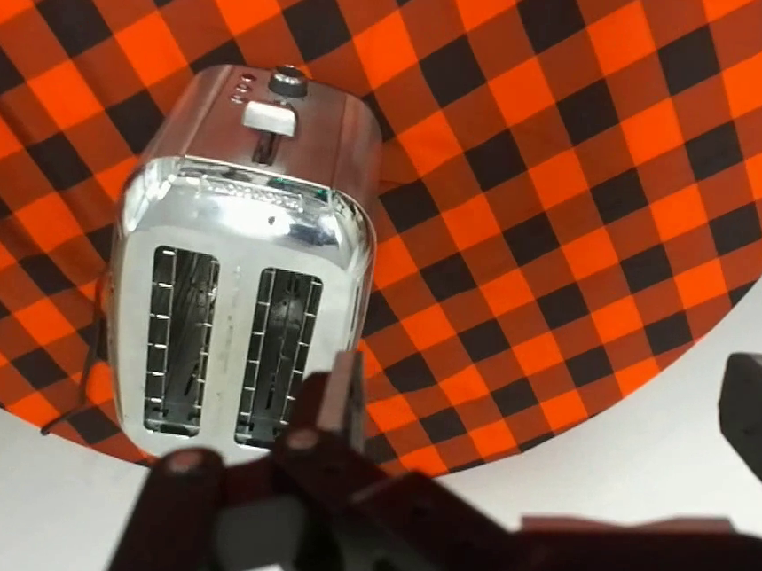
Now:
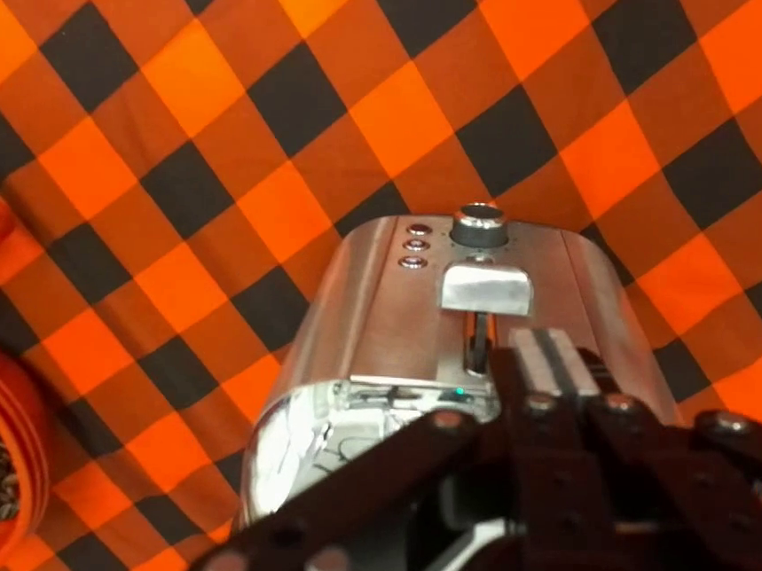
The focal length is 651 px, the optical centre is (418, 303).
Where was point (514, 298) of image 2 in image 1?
[286, 125]
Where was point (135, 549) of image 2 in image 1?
[16, 297]
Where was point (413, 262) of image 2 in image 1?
[238, 98]
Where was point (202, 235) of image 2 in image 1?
[85, 56]
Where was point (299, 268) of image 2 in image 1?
[160, 92]
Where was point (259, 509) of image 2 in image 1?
[129, 222]
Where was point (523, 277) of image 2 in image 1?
[292, 113]
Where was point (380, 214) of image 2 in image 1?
[223, 62]
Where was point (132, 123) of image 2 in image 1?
out of view
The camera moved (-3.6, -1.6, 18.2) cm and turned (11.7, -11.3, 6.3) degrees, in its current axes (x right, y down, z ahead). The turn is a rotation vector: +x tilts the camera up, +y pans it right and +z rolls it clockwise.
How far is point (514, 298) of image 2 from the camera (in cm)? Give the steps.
In image 1: (286, 125)
Lens distortion: small
With the camera's turn undone = (286, 125) rotated by (-11.7, 11.3, -6.3) degrees = (408, 272)
Parallax in x = 408 - 514 = -106 px
Pixels from centre = 408 - 418 = -10 px
Depth = (focal length · move right - pixels from centre · move ahead) / parallax = (651 · (-3.6) - (-10) · 18.2) / (-106) = (-2343.6 - (-182)) / (-106) = -2161.6 / (-106) = 20.4 cm
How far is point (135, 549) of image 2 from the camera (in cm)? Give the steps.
In image 1: (16, 297)
Lens distortion: small
With the camera's turn undone = (16, 297) rotated by (-11.7, 11.3, -6.3) degrees = (177, 461)
Parallax in y = 461 - 549 = -88 px
Pixels from centre = 461 - 303 = 158 px
Depth = (focal length · move down - pixels from centre · move ahead) / parallax = (651 · (-1.6) - 158 · 18.2) / (-88) = (-1041.6 - 2875.6) / (-88) = -3917.2 / (-88) = 44.5 cm
